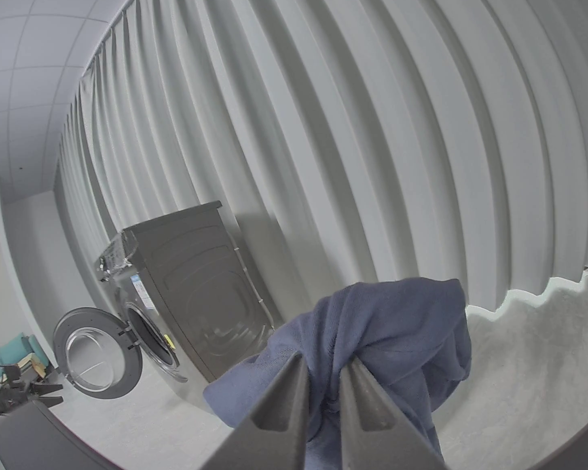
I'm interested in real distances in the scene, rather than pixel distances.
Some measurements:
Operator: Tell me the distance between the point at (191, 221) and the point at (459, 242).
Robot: My estimate is 1.009 m.
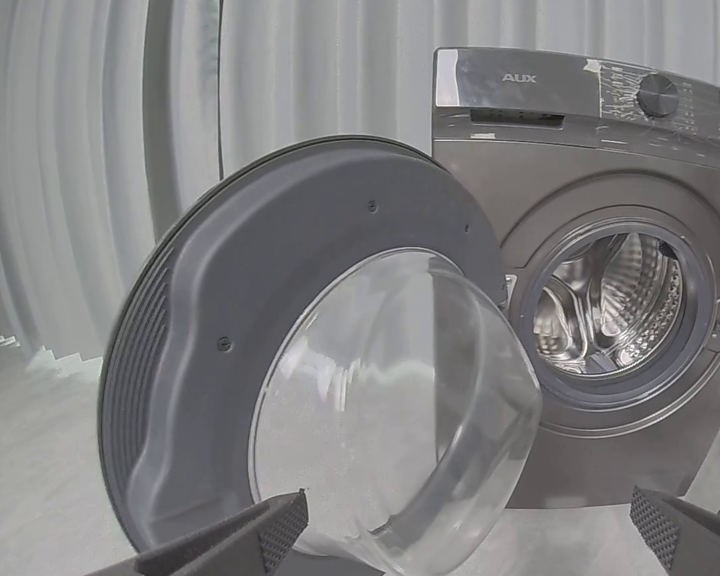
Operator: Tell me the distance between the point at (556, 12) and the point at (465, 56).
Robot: My estimate is 0.704 m.
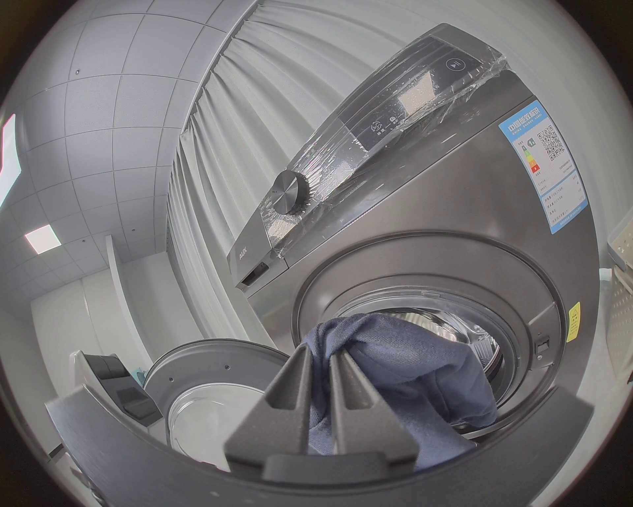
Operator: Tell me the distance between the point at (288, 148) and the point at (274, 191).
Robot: My estimate is 0.767 m.
